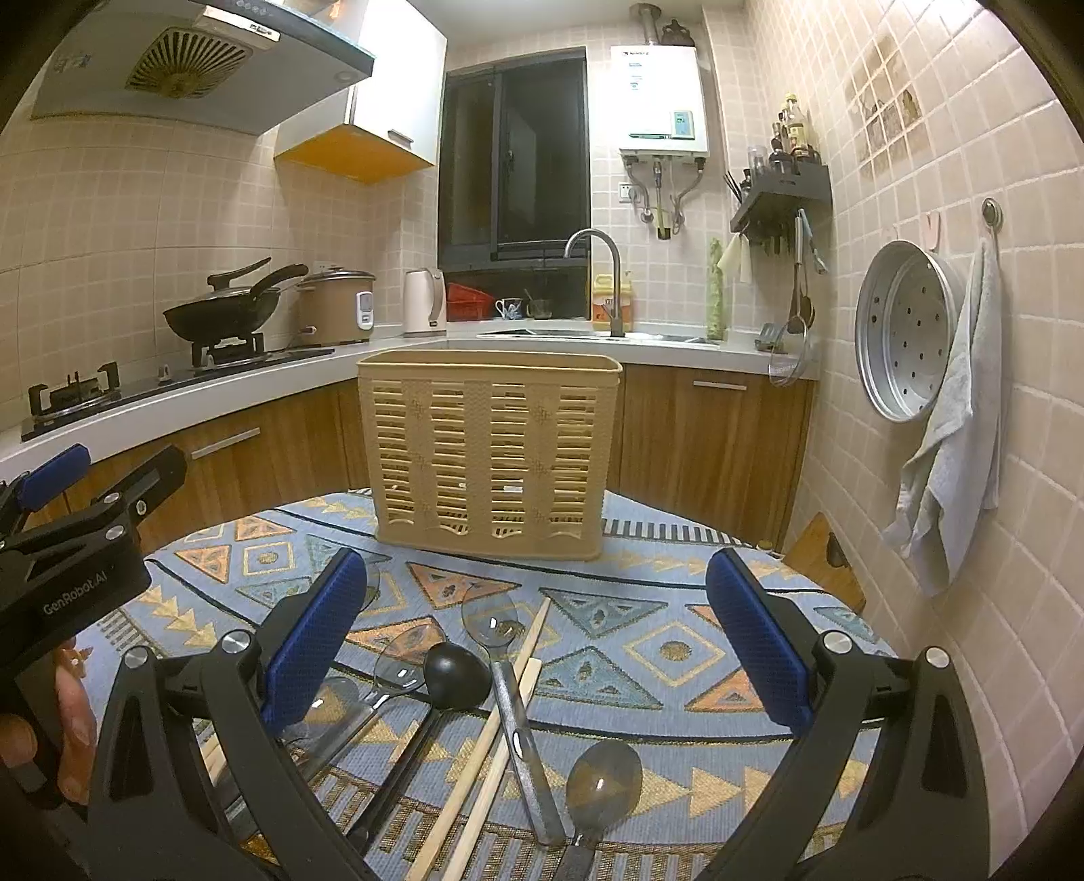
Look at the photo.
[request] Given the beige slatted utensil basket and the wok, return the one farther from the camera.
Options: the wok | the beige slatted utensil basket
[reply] the wok
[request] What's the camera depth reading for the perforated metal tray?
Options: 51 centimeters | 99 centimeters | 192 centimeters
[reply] 51 centimeters
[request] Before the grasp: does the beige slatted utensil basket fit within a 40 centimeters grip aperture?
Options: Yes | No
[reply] Yes
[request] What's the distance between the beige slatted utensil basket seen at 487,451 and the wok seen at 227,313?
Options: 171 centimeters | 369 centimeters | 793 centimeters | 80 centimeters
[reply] 80 centimeters
